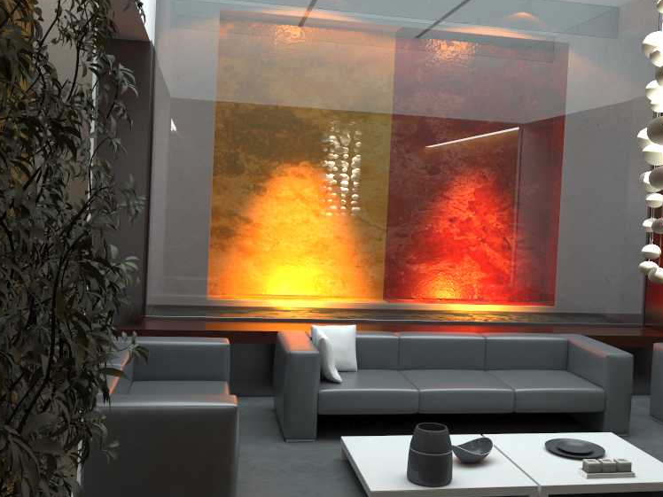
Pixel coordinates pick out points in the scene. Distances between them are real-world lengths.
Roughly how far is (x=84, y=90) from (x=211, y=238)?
3.81m

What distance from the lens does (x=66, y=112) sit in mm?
2705

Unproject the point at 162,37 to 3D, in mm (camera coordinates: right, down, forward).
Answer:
(-1510, -1891, 7082)

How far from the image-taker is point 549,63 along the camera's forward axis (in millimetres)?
7662

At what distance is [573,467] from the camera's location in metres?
4.92

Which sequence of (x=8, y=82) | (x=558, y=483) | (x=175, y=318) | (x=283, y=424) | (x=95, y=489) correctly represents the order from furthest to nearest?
(x=175, y=318) > (x=283, y=424) > (x=558, y=483) > (x=95, y=489) > (x=8, y=82)

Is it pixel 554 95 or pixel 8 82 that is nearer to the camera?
pixel 8 82

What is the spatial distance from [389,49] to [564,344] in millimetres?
3166

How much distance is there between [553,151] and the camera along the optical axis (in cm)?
773

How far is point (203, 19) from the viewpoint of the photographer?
7.13 m

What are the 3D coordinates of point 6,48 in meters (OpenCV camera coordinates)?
(-0.66, -0.41, 1.62)

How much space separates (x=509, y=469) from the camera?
4.85 metres

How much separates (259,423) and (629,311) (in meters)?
4.12

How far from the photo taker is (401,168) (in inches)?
295

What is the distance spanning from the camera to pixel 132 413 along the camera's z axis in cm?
409

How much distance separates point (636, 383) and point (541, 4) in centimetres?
383

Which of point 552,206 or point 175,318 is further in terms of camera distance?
point 552,206

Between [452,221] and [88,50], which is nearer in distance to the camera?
[88,50]

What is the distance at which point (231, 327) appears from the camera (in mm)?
6948

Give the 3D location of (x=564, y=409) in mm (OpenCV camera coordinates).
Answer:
(1797, 1246, 6021)

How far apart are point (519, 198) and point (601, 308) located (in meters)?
1.45

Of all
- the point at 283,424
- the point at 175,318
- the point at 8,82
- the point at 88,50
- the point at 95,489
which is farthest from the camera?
the point at 175,318

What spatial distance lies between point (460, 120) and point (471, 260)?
1.37m
